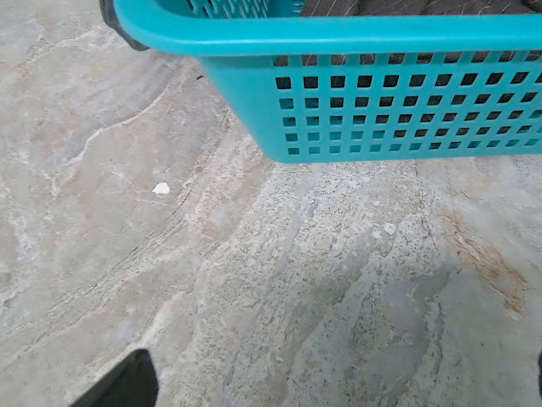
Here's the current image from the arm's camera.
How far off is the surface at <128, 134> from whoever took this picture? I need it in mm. Estimated at 247 mm.
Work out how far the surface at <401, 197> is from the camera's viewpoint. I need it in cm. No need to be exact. Looks like 20 cm.
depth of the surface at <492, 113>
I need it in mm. Roughly 165 mm.
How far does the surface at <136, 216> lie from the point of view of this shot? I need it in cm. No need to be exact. Approximately 22 cm.
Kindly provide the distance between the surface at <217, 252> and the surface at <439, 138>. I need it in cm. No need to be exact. Best guess: 12 cm.
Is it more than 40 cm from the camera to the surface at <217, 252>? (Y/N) N
